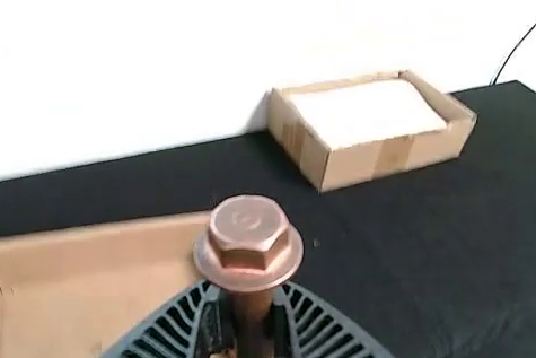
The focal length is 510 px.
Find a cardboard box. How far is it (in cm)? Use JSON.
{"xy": [328, 168], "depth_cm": 43.4}
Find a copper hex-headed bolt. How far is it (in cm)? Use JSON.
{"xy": [248, 251], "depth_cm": 9.9}
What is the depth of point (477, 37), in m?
0.596
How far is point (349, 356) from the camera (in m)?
0.094
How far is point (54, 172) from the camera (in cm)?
41.0
